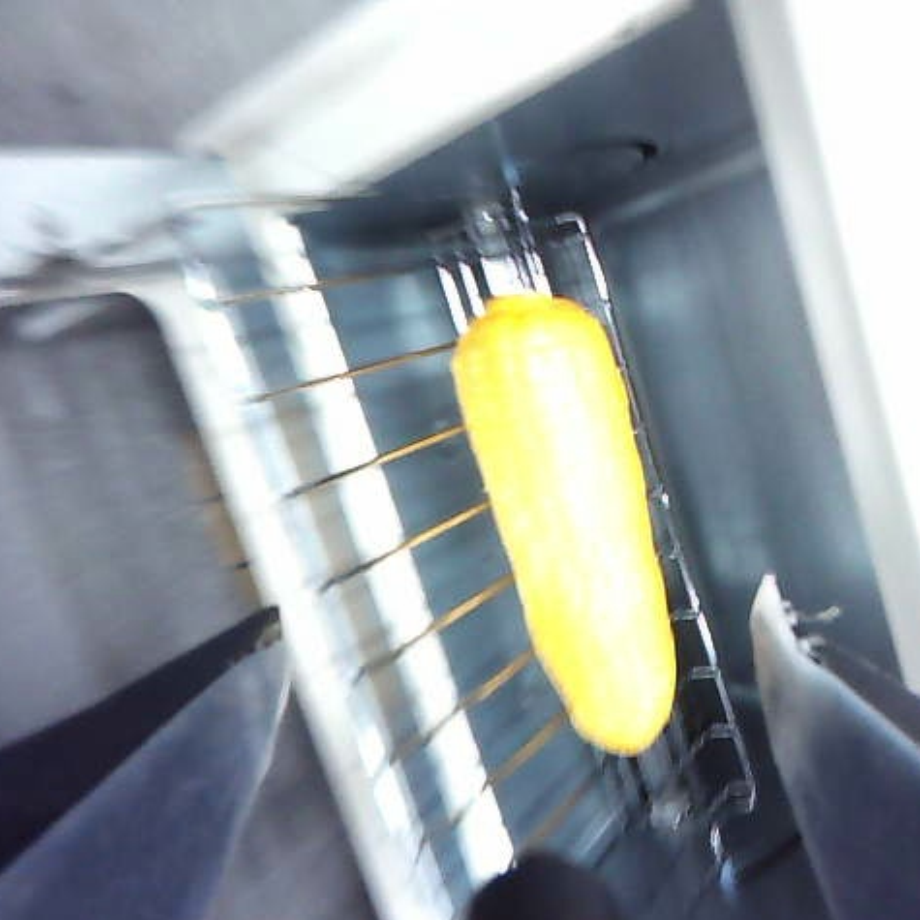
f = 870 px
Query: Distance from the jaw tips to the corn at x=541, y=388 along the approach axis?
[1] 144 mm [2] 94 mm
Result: 2
